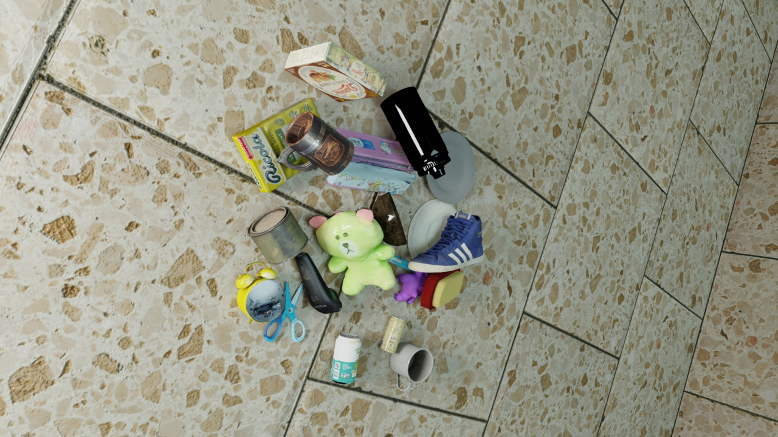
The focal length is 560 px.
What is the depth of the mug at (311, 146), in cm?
104.9
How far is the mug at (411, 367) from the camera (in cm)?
132.3
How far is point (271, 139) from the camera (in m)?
1.05
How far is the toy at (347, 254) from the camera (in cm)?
116.8
